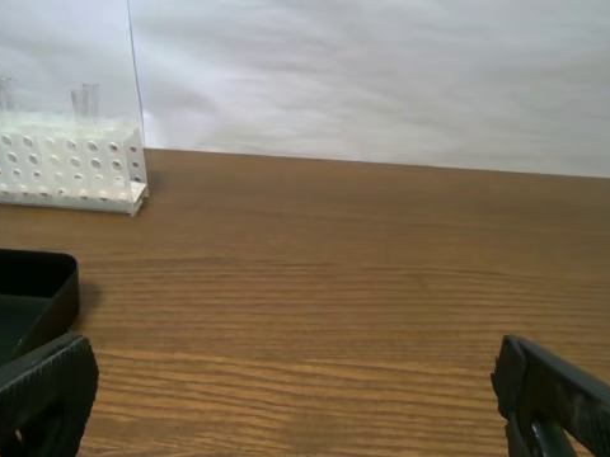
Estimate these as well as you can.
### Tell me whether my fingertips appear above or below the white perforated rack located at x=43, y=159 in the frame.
Below.

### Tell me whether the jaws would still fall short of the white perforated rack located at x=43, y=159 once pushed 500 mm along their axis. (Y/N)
N.

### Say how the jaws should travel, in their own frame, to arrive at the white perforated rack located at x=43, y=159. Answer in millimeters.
Left: 275 mm / down: 67 mm / forward: 349 mm.

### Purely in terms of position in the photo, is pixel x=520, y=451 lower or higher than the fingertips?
Lower.

